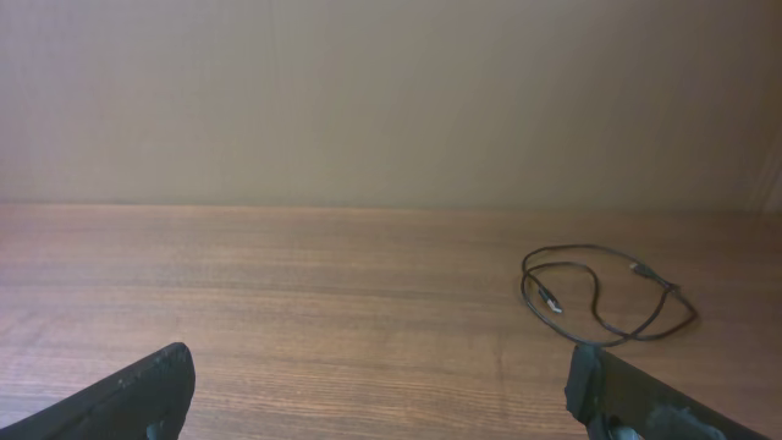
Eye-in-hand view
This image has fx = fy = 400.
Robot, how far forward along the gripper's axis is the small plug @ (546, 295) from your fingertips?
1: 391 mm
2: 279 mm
2
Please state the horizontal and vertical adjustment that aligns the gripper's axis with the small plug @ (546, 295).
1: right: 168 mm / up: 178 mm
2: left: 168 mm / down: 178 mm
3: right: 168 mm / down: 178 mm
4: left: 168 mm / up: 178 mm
3
